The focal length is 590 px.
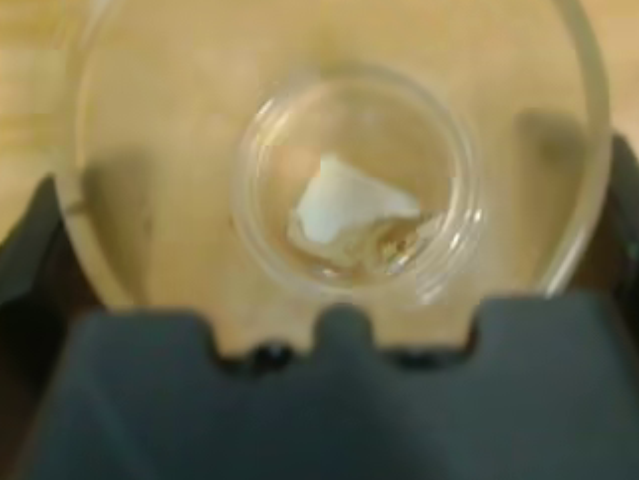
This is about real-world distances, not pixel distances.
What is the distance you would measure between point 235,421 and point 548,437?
0.96 inches

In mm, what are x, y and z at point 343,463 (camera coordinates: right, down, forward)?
(2, 17, 46)

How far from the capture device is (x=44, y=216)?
0.310 feet

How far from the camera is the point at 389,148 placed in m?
0.14

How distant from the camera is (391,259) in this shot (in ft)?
0.45

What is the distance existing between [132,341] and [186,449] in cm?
1.2

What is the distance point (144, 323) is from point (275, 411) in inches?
0.63

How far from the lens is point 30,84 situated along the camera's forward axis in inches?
6.75

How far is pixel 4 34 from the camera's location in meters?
0.17

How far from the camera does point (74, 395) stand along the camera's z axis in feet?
0.17

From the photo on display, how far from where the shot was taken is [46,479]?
4.7cm

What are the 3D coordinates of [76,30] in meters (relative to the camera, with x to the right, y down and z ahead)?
(-0.071, -0.061, 0.169)

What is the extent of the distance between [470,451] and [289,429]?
1.4 centimetres

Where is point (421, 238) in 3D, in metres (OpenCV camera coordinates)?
(0.023, -0.001, 0.134)

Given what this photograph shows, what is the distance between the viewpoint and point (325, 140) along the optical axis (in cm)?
13.8

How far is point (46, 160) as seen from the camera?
6.77 inches
